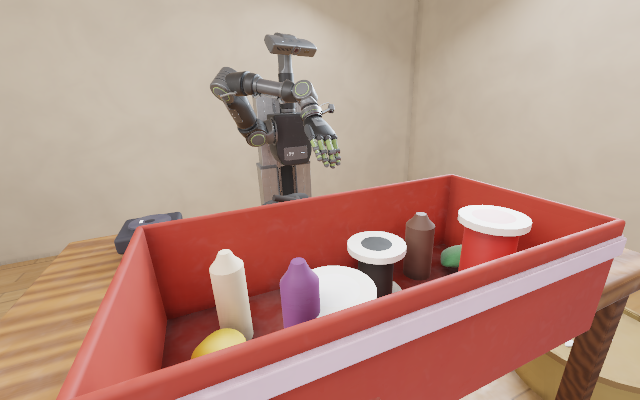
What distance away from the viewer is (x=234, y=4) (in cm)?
232.5

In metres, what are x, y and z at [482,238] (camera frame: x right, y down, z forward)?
(0.271, 0.064, 0.479)

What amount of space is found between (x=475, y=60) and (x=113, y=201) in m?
3.280

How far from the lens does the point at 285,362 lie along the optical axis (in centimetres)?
24.9

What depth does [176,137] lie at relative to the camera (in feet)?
8.009

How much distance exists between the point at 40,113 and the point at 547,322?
117.03 inches

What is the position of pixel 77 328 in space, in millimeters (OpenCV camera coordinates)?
(-468, 248, 555)

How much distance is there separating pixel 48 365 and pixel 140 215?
232.3 centimetres

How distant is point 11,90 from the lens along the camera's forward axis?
1.974 metres

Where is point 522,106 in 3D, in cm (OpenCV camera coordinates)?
(152.3, -70.3, 216.1)

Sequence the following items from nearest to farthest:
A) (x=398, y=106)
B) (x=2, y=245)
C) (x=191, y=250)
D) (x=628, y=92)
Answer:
(x=191, y=250), (x=628, y=92), (x=2, y=245), (x=398, y=106)

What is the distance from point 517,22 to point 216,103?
7.919 ft

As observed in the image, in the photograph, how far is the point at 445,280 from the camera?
311 mm

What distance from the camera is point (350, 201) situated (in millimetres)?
624

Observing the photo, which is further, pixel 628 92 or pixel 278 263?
pixel 628 92

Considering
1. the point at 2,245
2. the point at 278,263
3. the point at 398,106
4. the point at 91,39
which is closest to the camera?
the point at 278,263

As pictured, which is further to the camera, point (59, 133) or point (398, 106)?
point (398, 106)

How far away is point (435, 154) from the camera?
304.5cm

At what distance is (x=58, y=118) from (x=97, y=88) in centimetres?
35.1

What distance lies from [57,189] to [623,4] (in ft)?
12.792

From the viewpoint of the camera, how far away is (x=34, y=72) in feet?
6.534

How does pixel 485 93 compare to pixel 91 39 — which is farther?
pixel 485 93

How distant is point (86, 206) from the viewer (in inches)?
91.97
